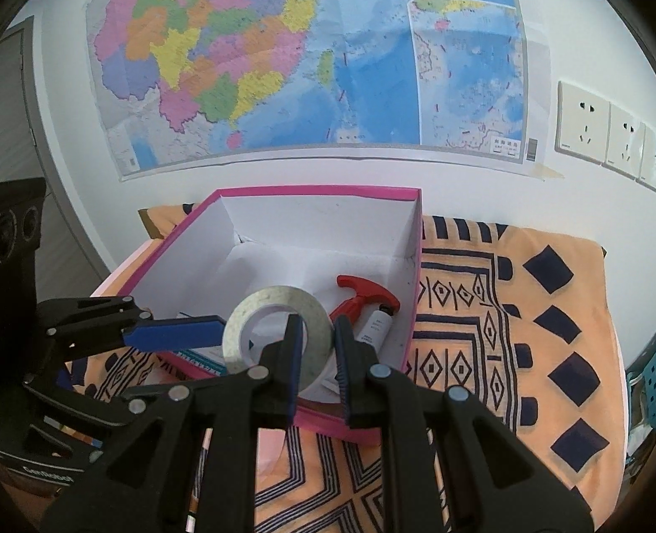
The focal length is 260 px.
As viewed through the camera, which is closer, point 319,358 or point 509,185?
point 319,358

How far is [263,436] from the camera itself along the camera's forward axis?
18.7 cm

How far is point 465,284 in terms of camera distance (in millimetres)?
296

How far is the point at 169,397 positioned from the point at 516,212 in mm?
371

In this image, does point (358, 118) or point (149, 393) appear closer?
point (149, 393)

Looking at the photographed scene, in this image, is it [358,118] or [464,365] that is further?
[358,118]

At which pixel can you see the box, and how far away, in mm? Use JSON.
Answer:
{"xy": [320, 192], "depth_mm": 303}

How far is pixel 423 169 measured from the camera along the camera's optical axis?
28.5 cm

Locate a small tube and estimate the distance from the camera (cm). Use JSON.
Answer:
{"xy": [376, 326], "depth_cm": 24.6}

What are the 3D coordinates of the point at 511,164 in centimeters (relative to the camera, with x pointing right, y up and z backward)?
(21.8, 11.7, -23.1)

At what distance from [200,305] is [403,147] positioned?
33.8 cm

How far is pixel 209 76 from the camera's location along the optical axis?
0.282 m

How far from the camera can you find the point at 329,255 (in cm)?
36.2

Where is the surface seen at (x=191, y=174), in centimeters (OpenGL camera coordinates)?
(-26.7, 17.9, -43.5)

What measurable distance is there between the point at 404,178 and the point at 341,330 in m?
0.258

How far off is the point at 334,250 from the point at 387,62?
0.258 m

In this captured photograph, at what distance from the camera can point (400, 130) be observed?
0.264m

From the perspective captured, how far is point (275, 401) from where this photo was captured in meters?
0.069

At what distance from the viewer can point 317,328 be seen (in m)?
0.119

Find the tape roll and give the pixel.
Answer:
(276, 334)
